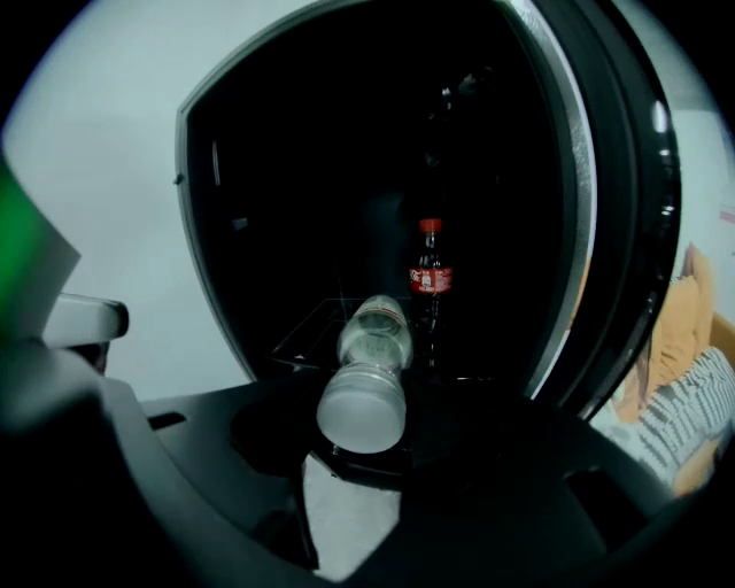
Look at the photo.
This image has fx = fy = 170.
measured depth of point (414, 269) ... 22 centimetres
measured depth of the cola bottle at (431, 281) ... 21 centimetres
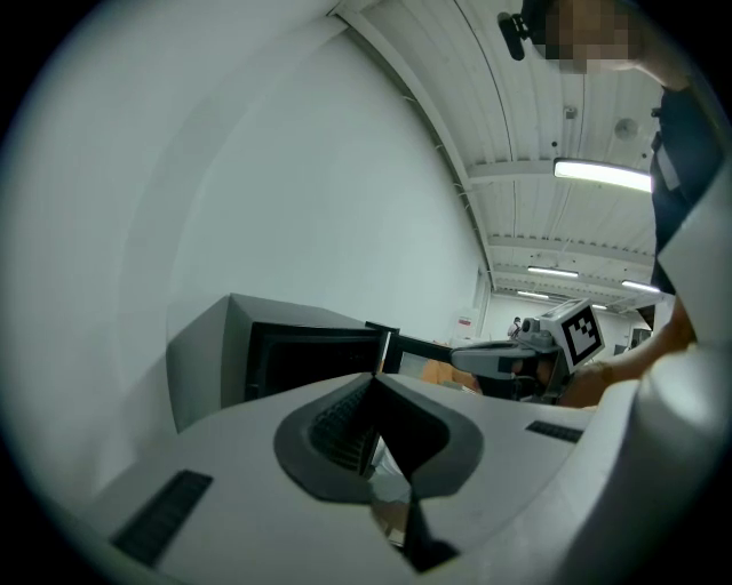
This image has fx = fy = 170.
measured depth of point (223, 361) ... 42 centimetres
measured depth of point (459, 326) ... 233 centimetres
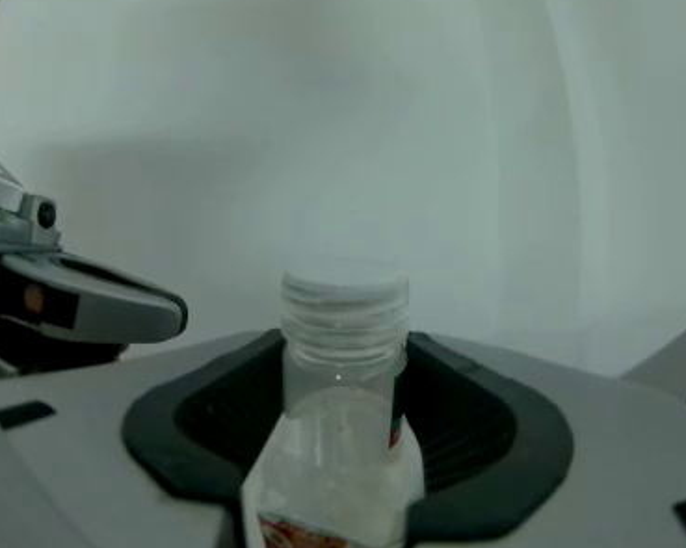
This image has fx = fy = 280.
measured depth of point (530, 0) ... 26 centimetres
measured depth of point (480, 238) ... 43 centimetres
